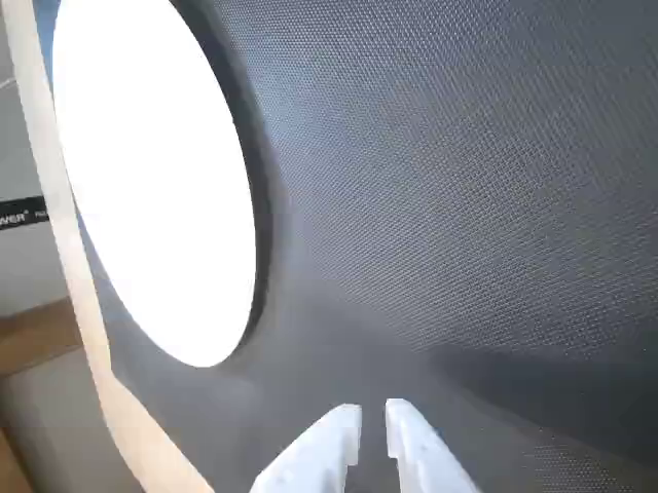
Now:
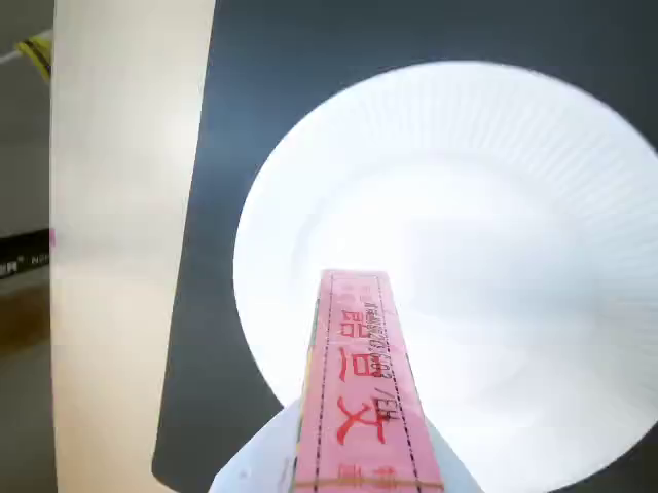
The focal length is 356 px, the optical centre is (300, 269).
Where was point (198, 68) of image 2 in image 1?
out of view
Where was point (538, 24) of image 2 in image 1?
out of view
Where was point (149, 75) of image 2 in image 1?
out of view
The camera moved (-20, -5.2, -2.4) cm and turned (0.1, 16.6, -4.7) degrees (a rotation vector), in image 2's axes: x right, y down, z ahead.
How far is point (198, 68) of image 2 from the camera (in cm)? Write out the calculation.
In image 1: out of view, so can't triangulate
Depth by eye ≈ 19.4 cm
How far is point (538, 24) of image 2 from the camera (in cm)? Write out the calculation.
In image 1: out of view, so can't triangulate
Depth by eye ≈ 13.6 cm
